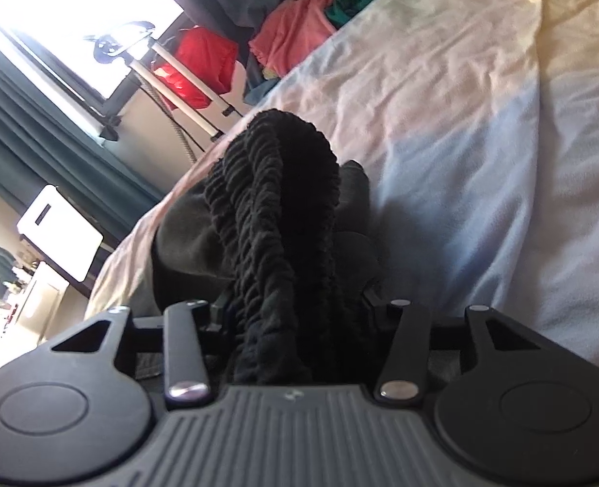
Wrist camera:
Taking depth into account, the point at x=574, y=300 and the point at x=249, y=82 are 145.8 centimeters apart.
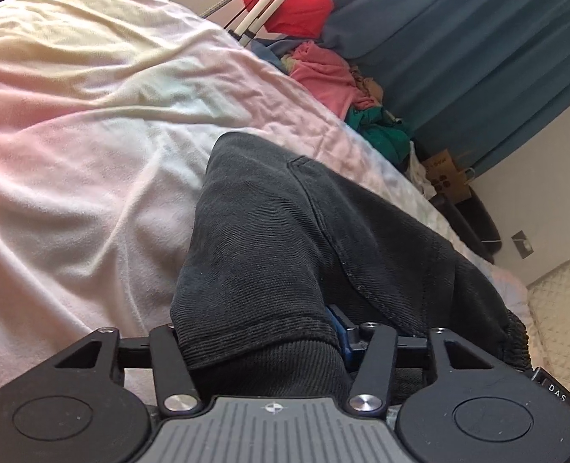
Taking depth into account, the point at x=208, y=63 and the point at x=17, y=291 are 38.5 centimeters apart.
